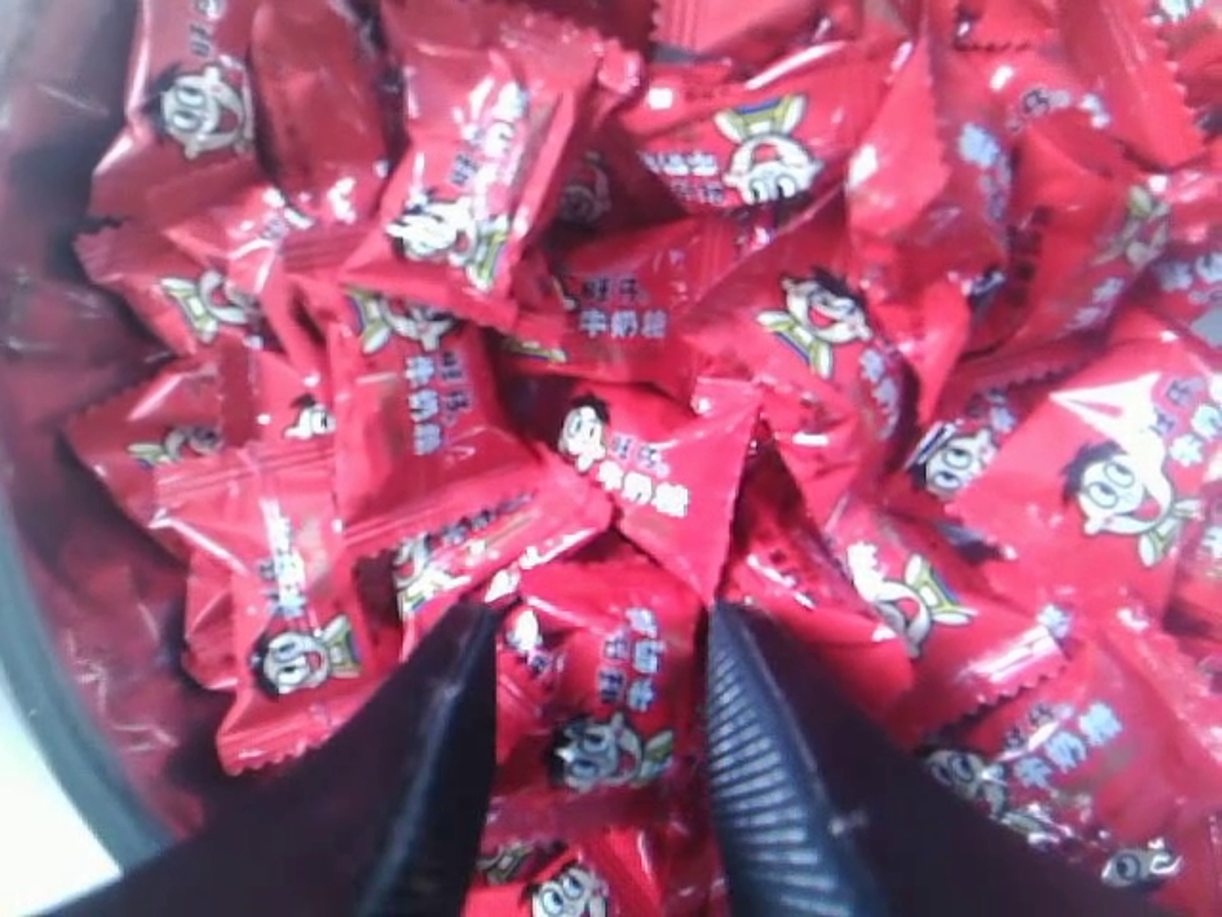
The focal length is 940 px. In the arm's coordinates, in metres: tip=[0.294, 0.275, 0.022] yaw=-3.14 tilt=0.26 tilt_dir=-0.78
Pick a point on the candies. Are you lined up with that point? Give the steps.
Candies: pixel (608, 734)
Going straight down, the gripper lands at: (604, 668)
Gap right in the image ≈ 0.001 m
Gap up in the image ≈ -0.009 m
Image right, in the arm's axes = (cos(yaw), sin(yaw)) = (cos(-3.14), sin(-3.14)) = (-1.000, -0.002)
Image up, in the arm's axes = (-sin(yaw), cos(yaw)) = (0.002, -1.000)
Move = gap right × image right + gap up × image up = 0.001 × (-1.000, -0.002) + (-0.009) × (0.002, -1.000) = (-0.001, 0.009) m
Goal = tip + move = (0.294, 0.275) + (-0.001, 0.009) = (0.293, 0.284) m
Length of the move = √((-0.001)² + 0.009²) = 0.009 m
Lined up (within 0.02 m)? 0.009 < 0.02, so yes
